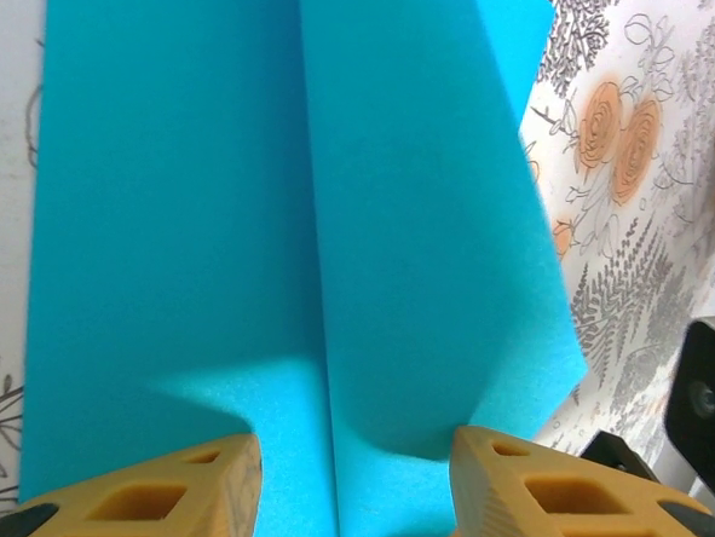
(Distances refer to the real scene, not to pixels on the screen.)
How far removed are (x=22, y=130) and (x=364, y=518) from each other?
10.5 centimetres

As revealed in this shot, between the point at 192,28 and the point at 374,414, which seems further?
the point at 374,414

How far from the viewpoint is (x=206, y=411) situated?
81 millimetres

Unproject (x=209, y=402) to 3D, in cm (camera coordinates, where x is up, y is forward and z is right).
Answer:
(-2.3, 8.0, -2.5)

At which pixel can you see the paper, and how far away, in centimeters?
[421, 287], 8.2 centimeters

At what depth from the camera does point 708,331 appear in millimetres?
130

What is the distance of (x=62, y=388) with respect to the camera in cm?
6.3

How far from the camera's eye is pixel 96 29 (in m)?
0.05

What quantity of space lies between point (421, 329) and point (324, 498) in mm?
53

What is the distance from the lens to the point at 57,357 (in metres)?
0.06

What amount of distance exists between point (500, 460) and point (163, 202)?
6.4 centimetres

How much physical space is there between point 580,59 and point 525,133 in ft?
0.09

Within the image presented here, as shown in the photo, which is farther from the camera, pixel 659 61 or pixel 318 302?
pixel 659 61

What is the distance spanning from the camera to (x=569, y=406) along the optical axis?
9.26 inches

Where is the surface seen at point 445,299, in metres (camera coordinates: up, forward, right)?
(-0.005, 0.083, 0.015)

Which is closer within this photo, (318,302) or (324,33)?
(324,33)

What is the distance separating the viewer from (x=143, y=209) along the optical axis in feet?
0.21

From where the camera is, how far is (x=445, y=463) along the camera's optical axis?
0.327ft
